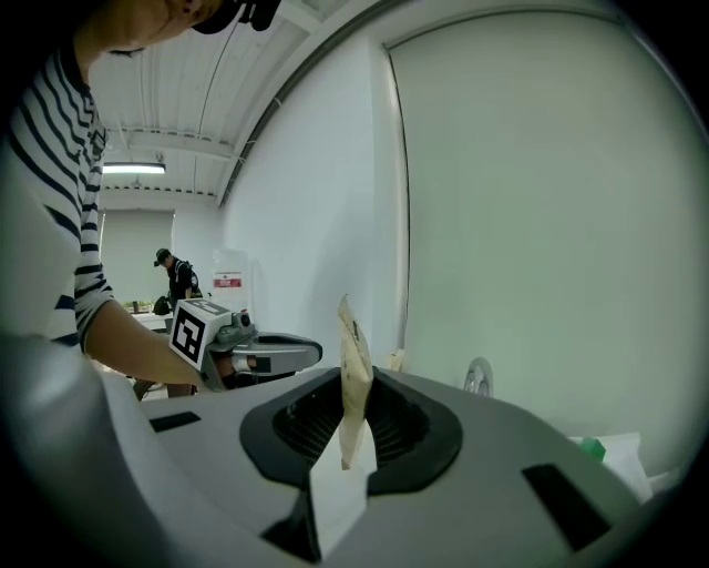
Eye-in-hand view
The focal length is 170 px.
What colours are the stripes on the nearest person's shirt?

Black and white

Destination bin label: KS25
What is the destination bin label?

The destination bin label is KS25.

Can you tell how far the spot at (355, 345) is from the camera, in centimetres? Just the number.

8.7

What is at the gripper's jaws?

A thin, pale tan piece that looks like paper or a packet is at the gripper's jaws.

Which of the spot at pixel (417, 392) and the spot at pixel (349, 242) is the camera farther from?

spot at pixel (349, 242)

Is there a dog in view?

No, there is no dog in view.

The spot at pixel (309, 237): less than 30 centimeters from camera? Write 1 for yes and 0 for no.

0

